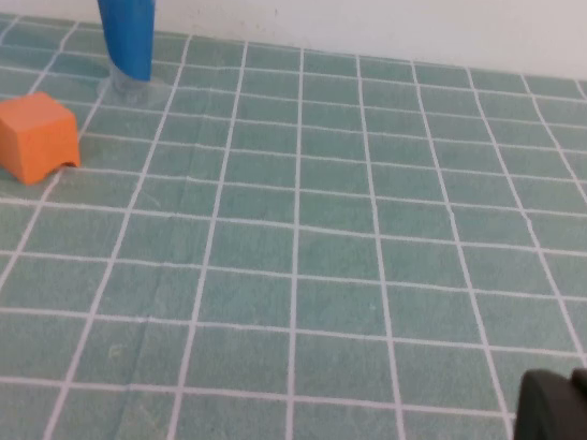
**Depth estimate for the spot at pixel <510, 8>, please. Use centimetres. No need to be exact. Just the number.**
56

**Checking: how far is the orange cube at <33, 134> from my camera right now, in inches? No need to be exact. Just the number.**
15

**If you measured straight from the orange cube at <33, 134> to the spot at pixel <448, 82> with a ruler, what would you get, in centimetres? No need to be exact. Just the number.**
35

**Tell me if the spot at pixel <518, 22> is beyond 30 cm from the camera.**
yep

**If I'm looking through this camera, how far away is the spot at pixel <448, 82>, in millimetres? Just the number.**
566

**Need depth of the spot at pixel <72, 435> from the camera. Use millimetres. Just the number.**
267

